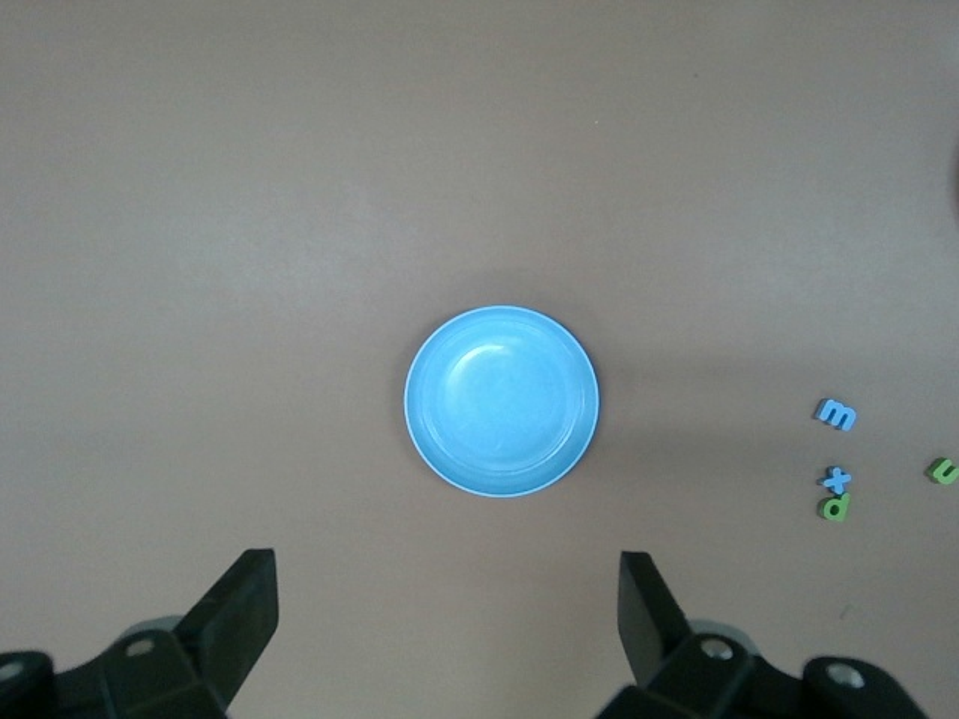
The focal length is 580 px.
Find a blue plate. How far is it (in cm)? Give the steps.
Position in the image: (501, 382)
Edge pixels: (405, 401), (598, 401)
Apparent span = 598 - 405 = 193 px
Actual span: about 19.9 cm
Depth = focal length * actual span / apparent span = 580 * 19.9 / 193 = 59.8 cm
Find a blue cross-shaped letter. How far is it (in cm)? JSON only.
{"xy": [833, 483], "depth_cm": 62.4}
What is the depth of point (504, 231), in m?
0.60
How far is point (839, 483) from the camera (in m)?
0.62
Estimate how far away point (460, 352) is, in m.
0.61
